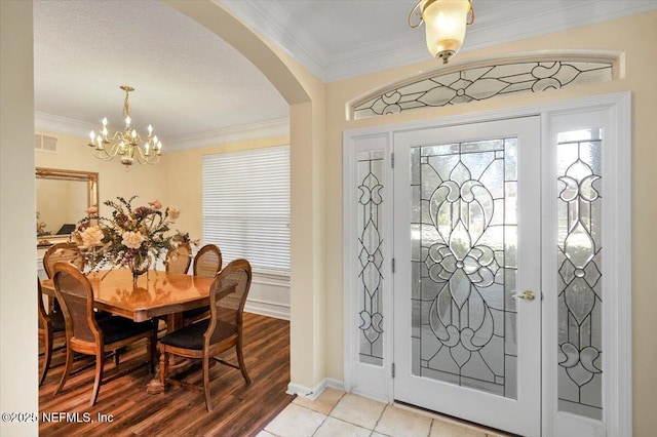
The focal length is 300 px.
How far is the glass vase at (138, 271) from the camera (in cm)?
285.4
